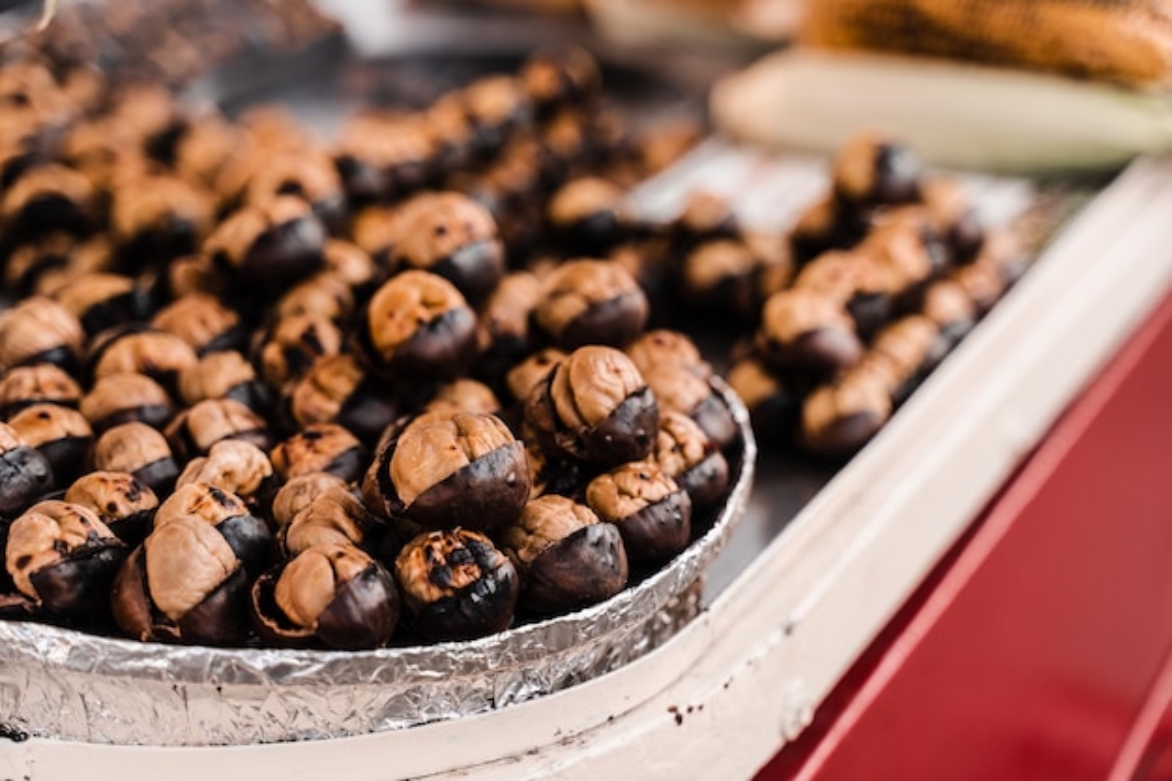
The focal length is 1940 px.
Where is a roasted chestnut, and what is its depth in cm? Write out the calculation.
Location: (452, 472)
Edge pixels: (364, 480), (528, 471)
Size in the image = sqrt((528 - 364)**2 + (480 - 471)**2) = 164 px
Physical size ~ 3.5 cm
Depth = focal length * physical size / size in the image = 1940 * 3.5 / 164 = 41.4 cm
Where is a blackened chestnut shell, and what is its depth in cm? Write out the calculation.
Location: (577, 570)
Edge pixels: (521, 604), (622, 544)
Size in the image = sqrt((622 - 521)**2 + (604 - 544)**2) = 117 px
Physical size ~ 2.5 cm
Depth = focal length * physical size / size in the image = 1940 * 2.5 / 117 = 41.5 cm
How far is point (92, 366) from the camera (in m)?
0.49
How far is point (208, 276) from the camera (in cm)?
53.3
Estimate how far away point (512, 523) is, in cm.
42.4
